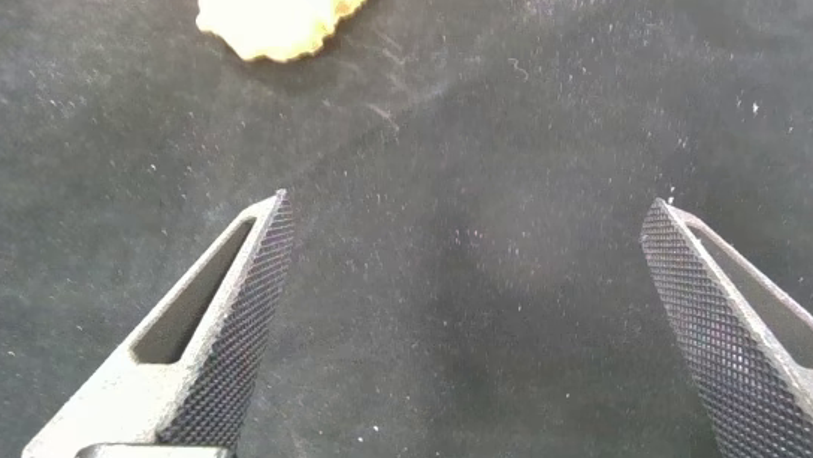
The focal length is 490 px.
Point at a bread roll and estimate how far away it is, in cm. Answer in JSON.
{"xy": [287, 6], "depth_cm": 21.9}
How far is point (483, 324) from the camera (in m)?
0.18
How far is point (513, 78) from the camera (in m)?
0.23
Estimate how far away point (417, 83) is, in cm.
22.7
